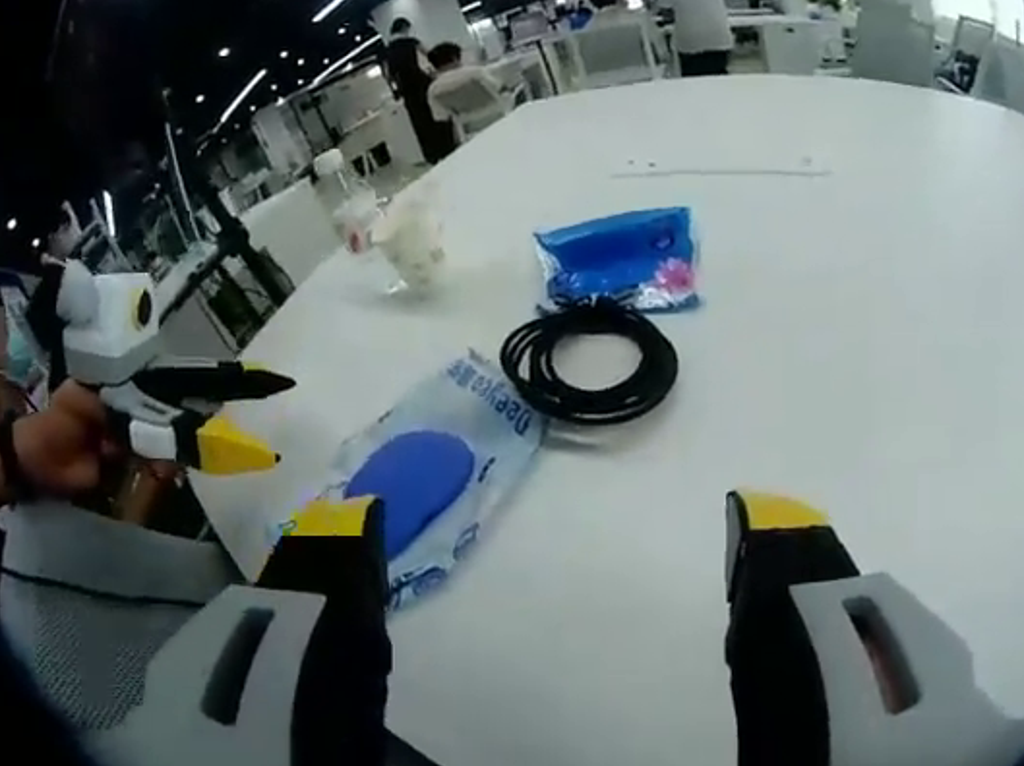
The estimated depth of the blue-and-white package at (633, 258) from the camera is 0.313 m.
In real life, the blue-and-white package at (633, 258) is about 0.121 m long.
